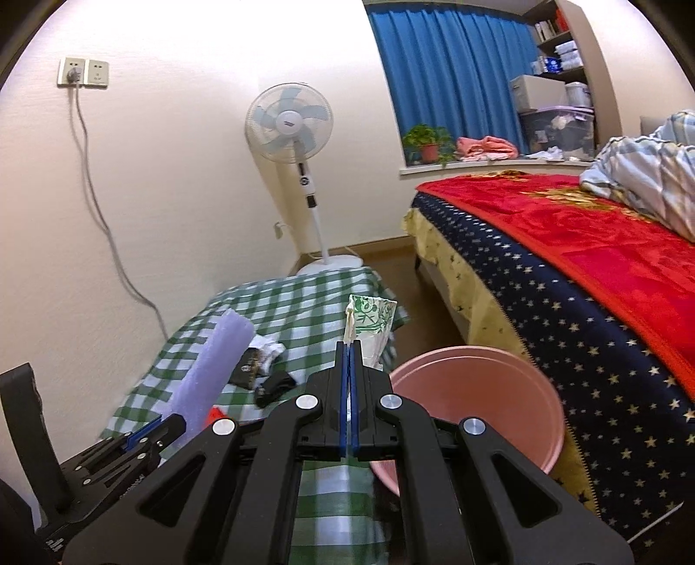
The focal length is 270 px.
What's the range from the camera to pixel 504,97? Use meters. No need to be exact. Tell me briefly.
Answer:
1.6 m from the camera.
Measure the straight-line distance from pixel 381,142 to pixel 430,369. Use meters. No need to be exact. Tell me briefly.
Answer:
1.5 m
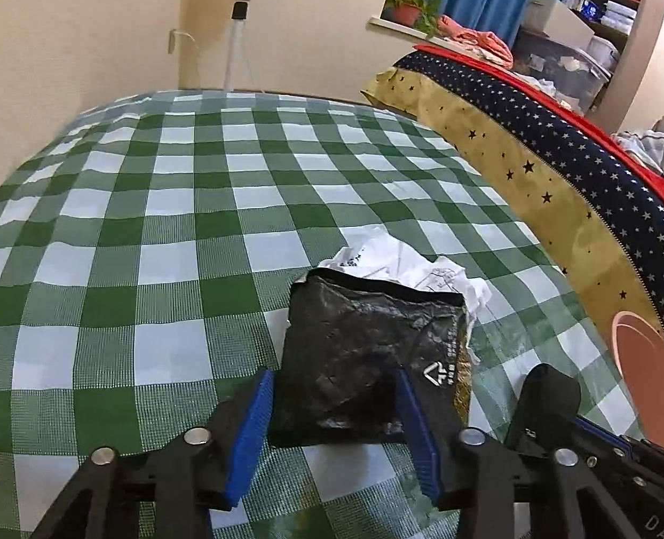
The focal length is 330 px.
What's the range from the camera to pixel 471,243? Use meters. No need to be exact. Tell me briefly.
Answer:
0.2 m from the camera.
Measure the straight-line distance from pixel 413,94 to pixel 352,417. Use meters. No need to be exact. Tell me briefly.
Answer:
0.9 m
